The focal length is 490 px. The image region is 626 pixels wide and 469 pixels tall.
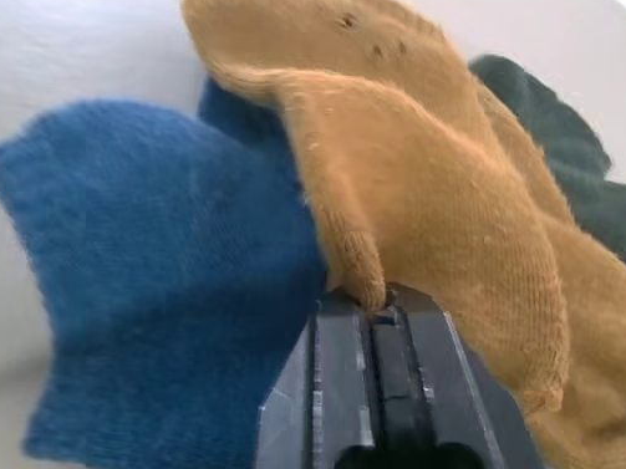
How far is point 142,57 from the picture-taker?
18.9 centimetres

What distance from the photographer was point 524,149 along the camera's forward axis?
0.163 metres

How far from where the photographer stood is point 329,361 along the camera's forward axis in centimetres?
6.8

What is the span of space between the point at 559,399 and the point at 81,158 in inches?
4.41

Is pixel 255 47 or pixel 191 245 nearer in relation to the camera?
pixel 191 245

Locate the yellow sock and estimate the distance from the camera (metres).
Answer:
[425,190], 0.111 metres

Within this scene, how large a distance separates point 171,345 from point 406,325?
0.047 metres

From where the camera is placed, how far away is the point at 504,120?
0.169 meters

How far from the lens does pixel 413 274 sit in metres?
0.109

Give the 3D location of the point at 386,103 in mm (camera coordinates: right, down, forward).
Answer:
(17, -30, 113)

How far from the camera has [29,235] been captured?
0.313 feet

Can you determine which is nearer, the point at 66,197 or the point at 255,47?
the point at 66,197

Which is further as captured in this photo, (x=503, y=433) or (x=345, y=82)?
(x=345, y=82)

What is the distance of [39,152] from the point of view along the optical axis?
102mm

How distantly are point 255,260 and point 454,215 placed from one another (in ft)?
0.151

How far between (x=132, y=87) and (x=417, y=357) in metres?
0.151

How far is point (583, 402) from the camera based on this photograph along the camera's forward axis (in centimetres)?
11.2

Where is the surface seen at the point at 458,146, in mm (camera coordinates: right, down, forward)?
(34, -21, 117)
